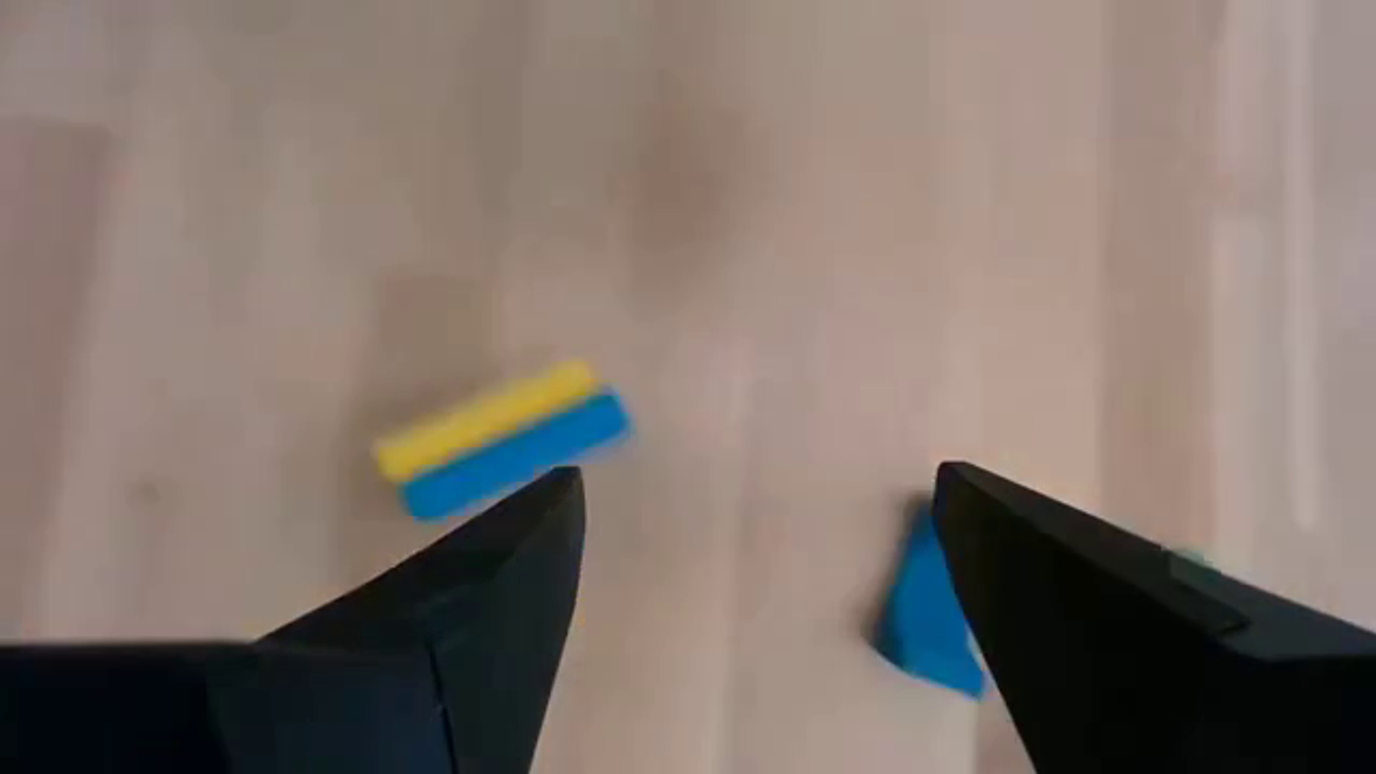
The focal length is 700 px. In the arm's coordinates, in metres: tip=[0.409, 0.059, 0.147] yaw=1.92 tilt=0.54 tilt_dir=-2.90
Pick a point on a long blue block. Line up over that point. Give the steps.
Long blue block: pixel (508, 463)
Spot straight below the gripper: (686, 510)
Offset right in the image ≈ -0.060 m
Offset up in the image ≈ 0.014 m
Image right, in the arm's axes = (cos(yaw), sin(yaw)) = (cos(1.92), sin(1.92)) = (-0.342, 0.940)
Image up, in the arm's axes = (-sin(yaw), cos(yaw)) = (-0.940, -0.342)
Move = offset right × image right + offset up × image up = -0.060 × (-0.342, 0.940) + 0.014 × (-0.940, -0.342) = (0.007, -0.061) m
Target = tip + move = (0.409, 0.059) + (0.007, -0.061) = (0.416, -0.002) m
Distance to move = √(0.007² + (-0.061)²) = 0.061 m
Lined up before moving (within 0.02 m)? 0.061 ≥ 0.02, so no
